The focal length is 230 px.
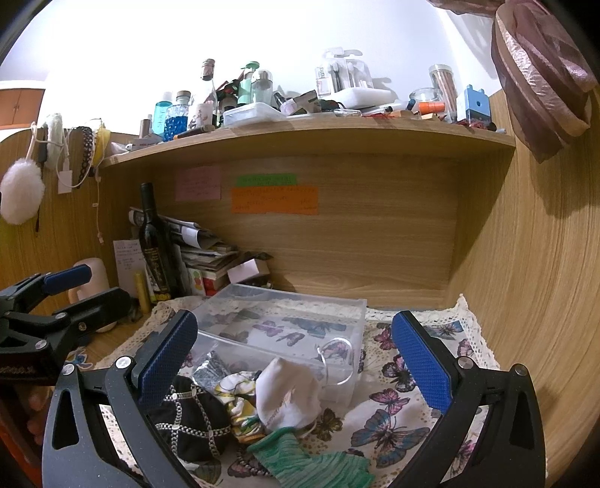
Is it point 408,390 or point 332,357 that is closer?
point 408,390

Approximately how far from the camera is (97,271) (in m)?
0.338

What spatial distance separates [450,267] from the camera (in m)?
0.434

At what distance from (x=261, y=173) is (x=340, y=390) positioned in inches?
17.50

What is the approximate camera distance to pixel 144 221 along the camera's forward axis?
0.391 m

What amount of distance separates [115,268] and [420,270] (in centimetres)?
70.6

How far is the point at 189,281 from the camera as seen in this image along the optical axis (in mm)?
470

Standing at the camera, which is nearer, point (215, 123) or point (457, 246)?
point (215, 123)

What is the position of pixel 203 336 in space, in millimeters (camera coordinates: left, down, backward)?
(122, 118, -279)

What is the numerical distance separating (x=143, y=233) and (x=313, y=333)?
1.239ft

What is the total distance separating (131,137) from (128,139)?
0.014 m

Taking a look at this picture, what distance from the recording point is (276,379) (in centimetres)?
18.5

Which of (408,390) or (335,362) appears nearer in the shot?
(408,390)

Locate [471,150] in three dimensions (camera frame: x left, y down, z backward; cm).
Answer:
(-28.0, -15.5, -26.1)

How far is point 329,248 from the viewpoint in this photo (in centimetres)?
50.3

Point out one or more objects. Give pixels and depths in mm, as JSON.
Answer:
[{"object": "white sock", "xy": [289, 394], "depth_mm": 190}]

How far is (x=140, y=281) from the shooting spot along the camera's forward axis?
436 millimetres

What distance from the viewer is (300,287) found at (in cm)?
54.0
